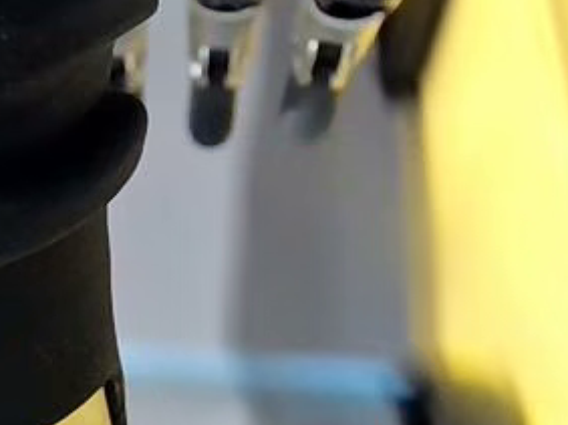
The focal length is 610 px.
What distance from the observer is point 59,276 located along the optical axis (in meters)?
0.07

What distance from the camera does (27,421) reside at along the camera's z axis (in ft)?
0.26

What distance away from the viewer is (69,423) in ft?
0.28

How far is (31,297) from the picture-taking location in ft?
0.24

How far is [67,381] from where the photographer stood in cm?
8.3

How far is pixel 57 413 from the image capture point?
84 mm
